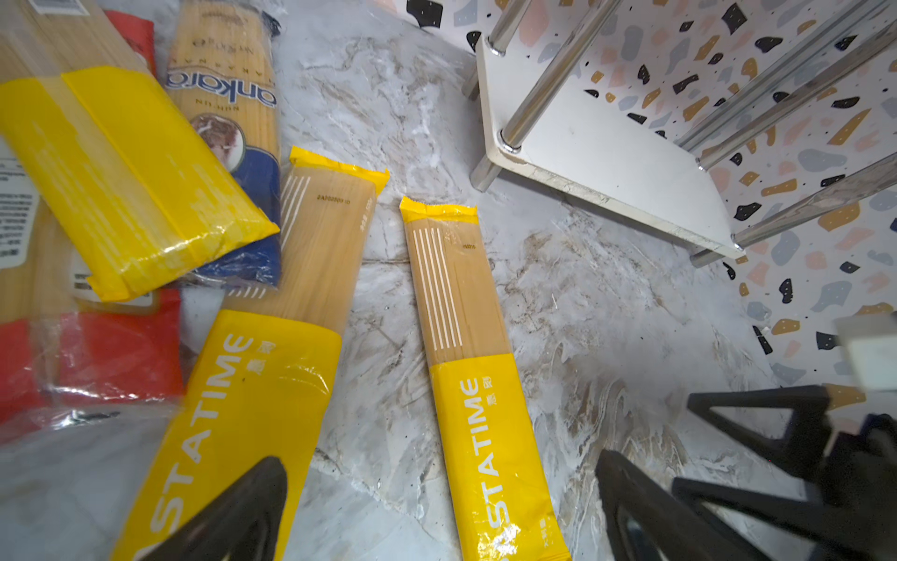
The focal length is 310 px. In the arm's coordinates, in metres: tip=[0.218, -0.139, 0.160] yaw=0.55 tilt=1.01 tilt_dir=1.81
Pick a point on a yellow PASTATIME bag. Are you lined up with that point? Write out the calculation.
Yellow PASTATIME bag: pixel (506, 519)
Going straight down, the gripper lands at: (342, 472)
Gap right in the picture ≈ 0.113 m
Gap up in the picture ≈ -0.030 m
Picture right, in the arm's axes = (cos(yaw), sin(yaw)) = (cos(0.55), sin(0.55)) = (0.853, 0.523)
Picture up, in the arm's axes = (-sin(yaw), cos(yaw)) = (-0.523, 0.853)
Move = gap right · picture right + gap up · picture up = 0.113 · (0.853, 0.523) + (-0.030) · (-0.523, 0.853) = (0.112, 0.034) m
Goal = tip + move = (0.218, -0.139) + (0.112, 0.034) = (0.330, -0.105) m
Distance to move = √(0.112² + 0.034²) = 0.117 m
Lined up (within 0.02 m)? 0.117 ≥ 0.02, so no
